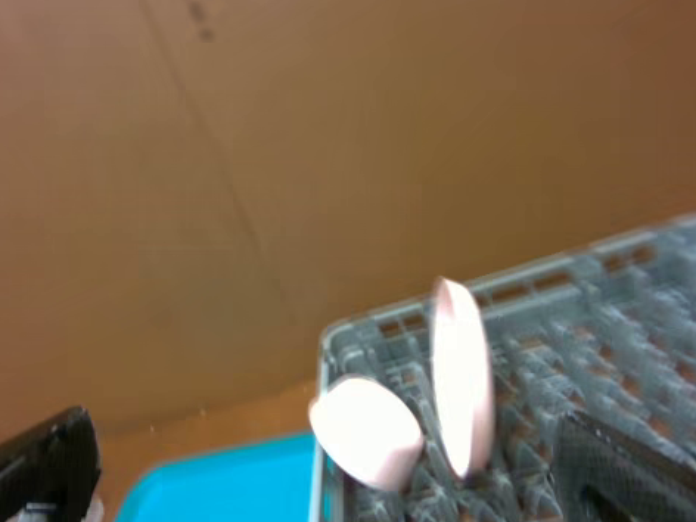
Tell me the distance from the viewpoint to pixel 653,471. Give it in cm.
7.0 centimeters
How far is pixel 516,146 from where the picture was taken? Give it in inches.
23.2 inches
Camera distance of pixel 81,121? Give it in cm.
55.1 centimeters
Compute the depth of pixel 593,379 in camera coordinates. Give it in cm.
51.8 centimeters
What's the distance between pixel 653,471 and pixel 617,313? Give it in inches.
22.4 inches
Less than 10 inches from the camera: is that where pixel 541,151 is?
no
